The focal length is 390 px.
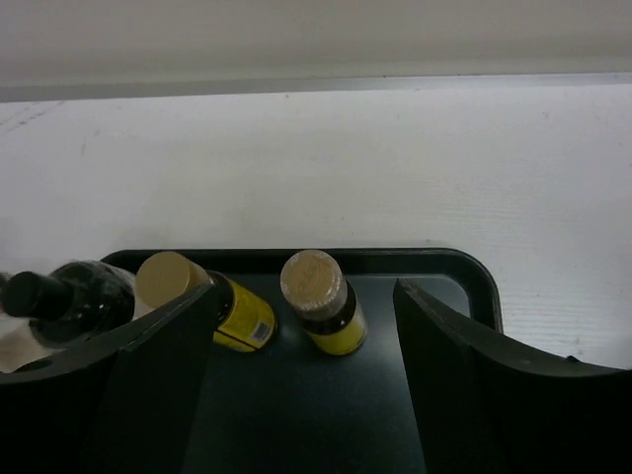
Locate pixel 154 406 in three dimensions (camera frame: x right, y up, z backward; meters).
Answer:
(-0.040, -0.041, -0.095)

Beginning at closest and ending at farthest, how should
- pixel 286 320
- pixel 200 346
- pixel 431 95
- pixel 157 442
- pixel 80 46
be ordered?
1. pixel 157 442
2. pixel 200 346
3. pixel 286 320
4. pixel 431 95
5. pixel 80 46

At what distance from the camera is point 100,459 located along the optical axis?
0.07m

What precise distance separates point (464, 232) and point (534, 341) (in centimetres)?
10.0

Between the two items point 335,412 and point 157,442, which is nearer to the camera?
point 157,442

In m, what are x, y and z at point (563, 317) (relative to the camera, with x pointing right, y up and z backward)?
(0.189, -0.059, -0.296)

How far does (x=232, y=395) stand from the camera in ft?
1.01

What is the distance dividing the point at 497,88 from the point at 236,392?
36.8 cm

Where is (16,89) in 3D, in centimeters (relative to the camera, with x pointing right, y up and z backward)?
(-37.0, 18.5, -47.1)

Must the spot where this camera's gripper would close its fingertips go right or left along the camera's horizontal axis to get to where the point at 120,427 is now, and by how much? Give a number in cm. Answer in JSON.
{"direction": "left", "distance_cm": 3.6}

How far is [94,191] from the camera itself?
39.6 centimetres

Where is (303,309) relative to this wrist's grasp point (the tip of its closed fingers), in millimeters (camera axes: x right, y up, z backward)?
(-1, -11, -22)

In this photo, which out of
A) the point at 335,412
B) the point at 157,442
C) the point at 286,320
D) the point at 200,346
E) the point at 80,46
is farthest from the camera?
the point at 80,46

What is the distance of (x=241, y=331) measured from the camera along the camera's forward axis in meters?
0.25

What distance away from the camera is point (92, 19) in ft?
1.22

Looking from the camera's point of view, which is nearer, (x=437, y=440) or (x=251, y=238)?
(x=437, y=440)

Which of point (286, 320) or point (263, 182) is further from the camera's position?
point (263, 182)

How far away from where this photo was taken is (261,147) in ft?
1.27

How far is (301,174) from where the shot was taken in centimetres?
37.1

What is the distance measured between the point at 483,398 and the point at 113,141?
44.8 centimetres

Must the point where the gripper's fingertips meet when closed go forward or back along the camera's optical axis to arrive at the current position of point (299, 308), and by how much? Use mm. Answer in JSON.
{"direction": "forward", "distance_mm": 23}

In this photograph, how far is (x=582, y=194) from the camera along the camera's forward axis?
32.8cm

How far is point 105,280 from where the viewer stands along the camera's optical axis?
9.23 inches

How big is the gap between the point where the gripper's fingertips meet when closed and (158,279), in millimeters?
79

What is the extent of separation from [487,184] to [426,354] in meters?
0.28

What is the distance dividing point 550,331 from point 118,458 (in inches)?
12.08

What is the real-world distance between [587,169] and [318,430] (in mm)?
315
